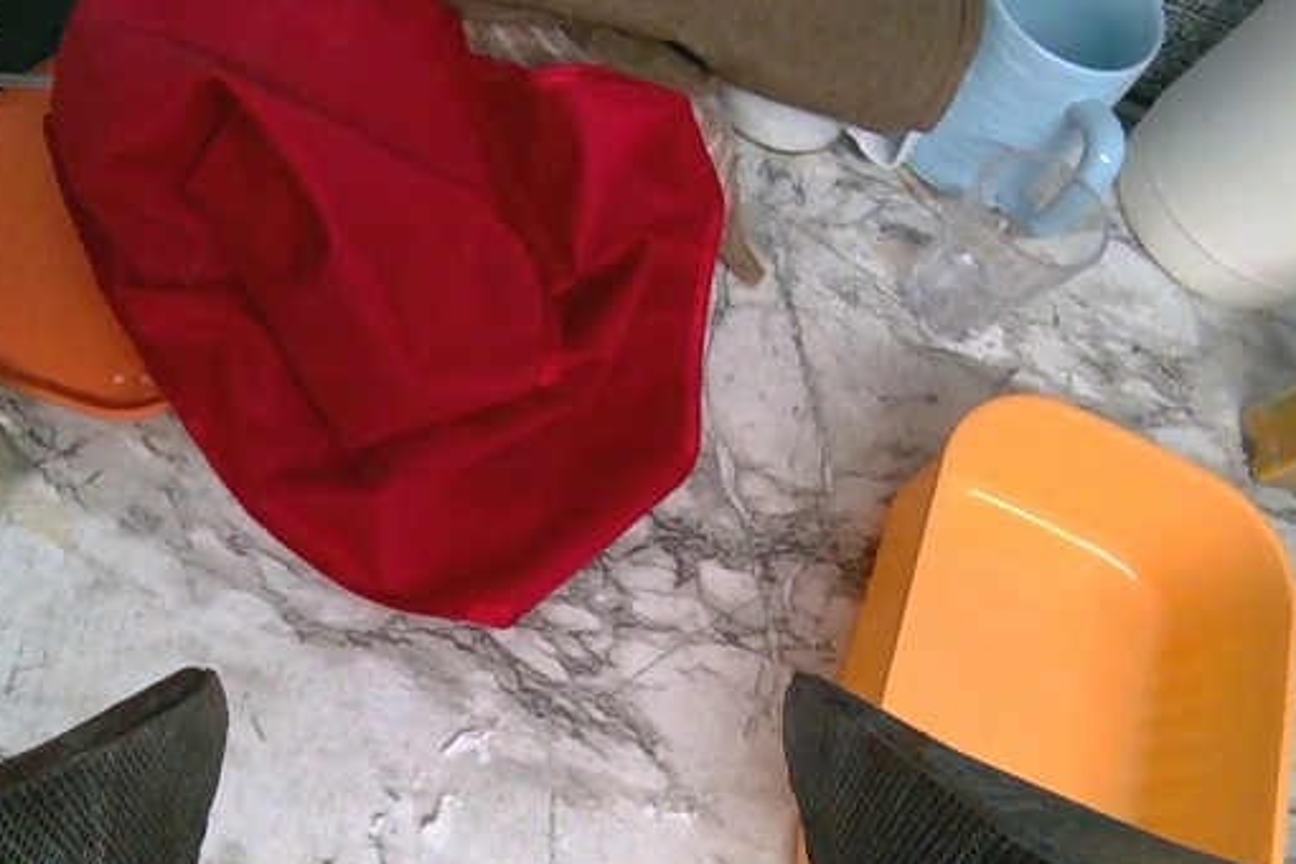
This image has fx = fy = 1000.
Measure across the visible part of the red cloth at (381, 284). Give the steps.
Actual span ~ 26.0 cm
Endpoints: (89, 254), (705, 319)
Span in pixels = sqrt((705 - 89)**2 + (319 - 254)**2) = 619 px
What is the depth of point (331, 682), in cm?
37.6
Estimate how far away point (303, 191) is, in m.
0.331
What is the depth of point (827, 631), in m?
0.423
